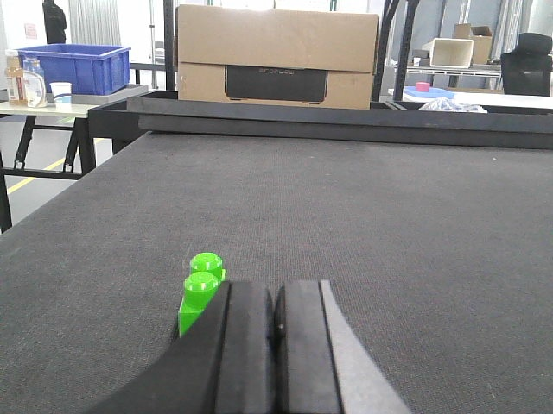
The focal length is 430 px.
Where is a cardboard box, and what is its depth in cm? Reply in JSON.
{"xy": [276, 52], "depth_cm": 96.3}
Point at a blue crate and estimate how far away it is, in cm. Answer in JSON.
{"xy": [73, 67], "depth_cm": 147.0}
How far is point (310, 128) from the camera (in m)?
1.003
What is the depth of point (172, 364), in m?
0.078
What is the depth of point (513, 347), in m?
0.347
